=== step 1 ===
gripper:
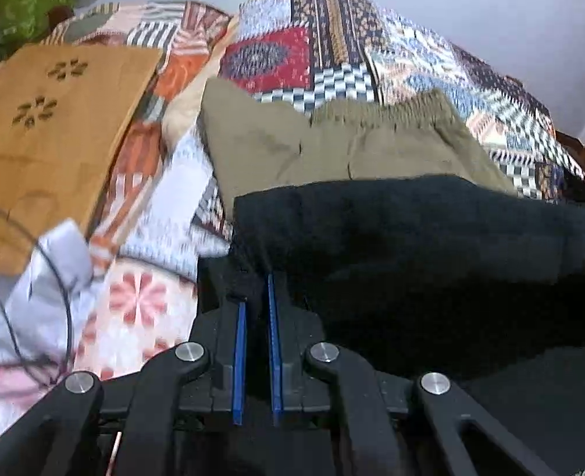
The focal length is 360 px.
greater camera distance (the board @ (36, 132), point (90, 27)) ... point (90, 27)
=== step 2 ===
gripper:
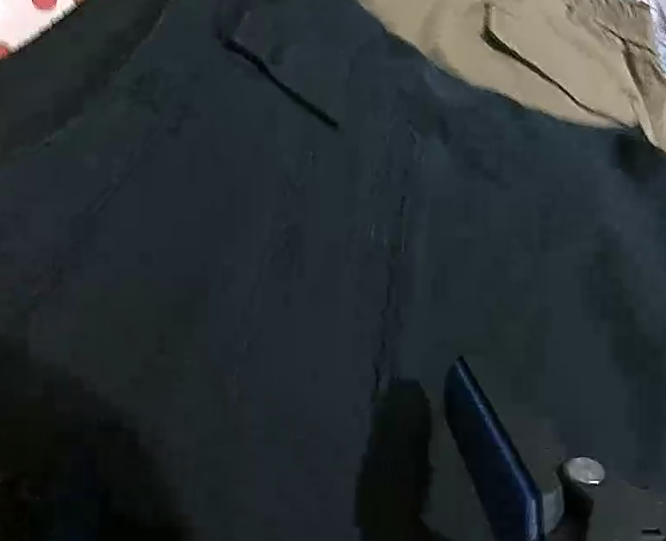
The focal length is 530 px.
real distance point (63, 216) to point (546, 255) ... 14.3 centimetres
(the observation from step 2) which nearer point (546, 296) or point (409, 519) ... point (409, 519)
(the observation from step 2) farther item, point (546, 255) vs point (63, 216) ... point (546, 255)
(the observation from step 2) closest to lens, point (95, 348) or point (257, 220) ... point (95, 348)
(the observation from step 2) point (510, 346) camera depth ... 14.2 centimetres
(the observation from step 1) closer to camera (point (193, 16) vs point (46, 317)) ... point (46, 317)
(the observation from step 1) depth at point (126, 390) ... 6.8 centimetres
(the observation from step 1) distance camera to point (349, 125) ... 38.0 centimetres
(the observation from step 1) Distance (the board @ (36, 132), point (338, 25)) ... 52.9 centimetres
